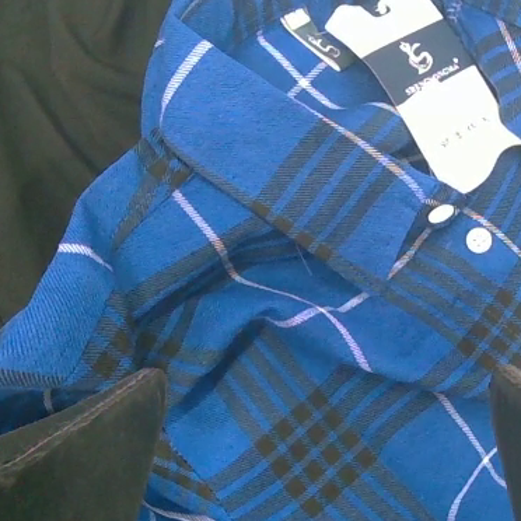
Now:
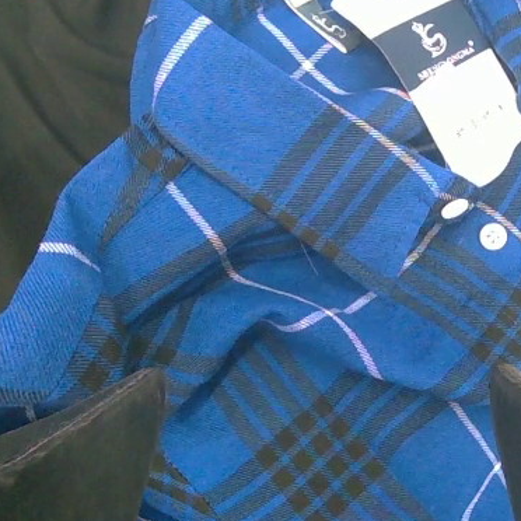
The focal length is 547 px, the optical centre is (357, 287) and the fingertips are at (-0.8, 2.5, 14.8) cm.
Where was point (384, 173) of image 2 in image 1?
[372, 181]
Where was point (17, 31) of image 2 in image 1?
[40, 56]
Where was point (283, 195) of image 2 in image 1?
[279, 201]
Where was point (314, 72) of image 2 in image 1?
[310, 89]
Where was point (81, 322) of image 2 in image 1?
[95, 315]
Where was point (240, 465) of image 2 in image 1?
[240, 453]
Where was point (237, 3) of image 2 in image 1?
[238, 27]
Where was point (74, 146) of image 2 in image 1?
[90, 159]
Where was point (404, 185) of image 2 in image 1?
[391, 192]
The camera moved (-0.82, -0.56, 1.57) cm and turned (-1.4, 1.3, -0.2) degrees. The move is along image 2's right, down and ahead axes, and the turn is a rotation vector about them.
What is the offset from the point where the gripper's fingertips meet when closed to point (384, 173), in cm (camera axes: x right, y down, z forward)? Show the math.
Same point in image 1: (372, 181)
Lens distortion: small
With the camera's turn undone = (372, 181) rotated by (1.4, -1.3, 0.2) degrees = (360, 167)
Shift in x = 360 - 384 = -24 px
Pixels from centre = 360 - 357 = 3 px
Depth = (focal length * move right - pixels from centre * move ahead) / shift = (547 * (-0.82) - 3 * 1.57) / (-24) = (-448.54 - 4.71) / (-24) = -453.25 / (-24) = 18.9 cm
Right of the camera = (x - centre x) * depth / focal length = (384 - 357) * 18.9 / 547 = 0.9 cm
Down from the camera = (y - centre y) * depth / focal length = (173 - 287) * 18.9 / 547 = -3.9 cm
From the fingertips = (right, down, depth) - fingertips = (0.9, -3.9, 18.9) - (-0.8, 2.5, 14.8) = (1.7, -6.4, 4.1) cm
Would the fingertips close on that exact spot? no
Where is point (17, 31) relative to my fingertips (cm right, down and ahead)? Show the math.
Same point in image 1: (40, 56)
Lens distortion: small
With the camera's turn undone = (40, 56) rotated by (1.4, -1.3, 0.2) degrees = (20, 36)
Shift in y = 36 - 31 = 5 px, too small to triangulate
Depth: about 22.7 cm
Right of the camera: about -14.3 cm
Down from the camera: about -10.8 cm
From the fingertips = (right, down, depth) - fingertips = (-14.3, -10.8, 22.7) - (-0.8, 2.5, 14.8) = (-13.5, -13.3, 7.9) cm
Would the fingertips close on that exact spot? no
